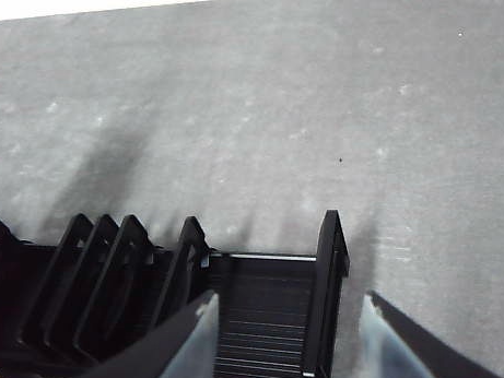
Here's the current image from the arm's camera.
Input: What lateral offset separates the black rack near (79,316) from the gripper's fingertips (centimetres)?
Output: 15.0 cm left
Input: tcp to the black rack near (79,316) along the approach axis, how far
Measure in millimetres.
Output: 186 mm
